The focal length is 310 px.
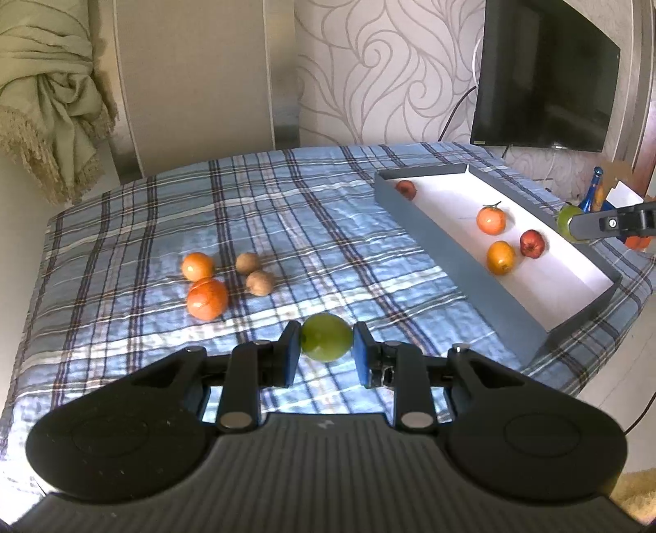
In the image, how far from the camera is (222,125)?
0.543m

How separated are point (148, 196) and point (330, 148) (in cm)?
32.5

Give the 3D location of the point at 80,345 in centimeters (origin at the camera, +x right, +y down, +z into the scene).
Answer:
(-24.6, 8.7, 22.3)

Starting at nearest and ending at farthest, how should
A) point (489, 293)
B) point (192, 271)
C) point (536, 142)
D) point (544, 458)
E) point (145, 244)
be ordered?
point (544, 458)
point (489, 293)
point (192, 271)
point (145, 244)
point (536, 142)

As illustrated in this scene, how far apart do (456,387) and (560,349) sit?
218 mm

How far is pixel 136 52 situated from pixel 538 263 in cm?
72.4

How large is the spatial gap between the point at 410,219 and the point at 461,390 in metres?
0.289

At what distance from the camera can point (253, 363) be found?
0.087m

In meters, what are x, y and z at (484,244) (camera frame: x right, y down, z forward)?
(0.188, -0.015, 0.333)

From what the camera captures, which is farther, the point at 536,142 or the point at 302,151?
the point at 536,142

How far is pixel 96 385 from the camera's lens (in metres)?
0.193

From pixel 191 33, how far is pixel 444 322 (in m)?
0.607

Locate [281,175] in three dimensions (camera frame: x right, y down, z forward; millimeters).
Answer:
(-74, -132, 477)

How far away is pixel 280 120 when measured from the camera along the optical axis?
0.566 meters

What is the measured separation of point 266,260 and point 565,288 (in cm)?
33.8

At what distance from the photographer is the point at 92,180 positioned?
0.428 m

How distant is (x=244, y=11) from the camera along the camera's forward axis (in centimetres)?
41.3

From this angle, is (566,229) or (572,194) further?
(572,194)

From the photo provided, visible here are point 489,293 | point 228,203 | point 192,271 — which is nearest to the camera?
point 489,293

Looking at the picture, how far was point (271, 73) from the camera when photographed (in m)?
0.501

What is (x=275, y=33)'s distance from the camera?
451mm

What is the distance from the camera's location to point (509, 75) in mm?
600

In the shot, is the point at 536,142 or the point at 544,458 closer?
the point at 544,458
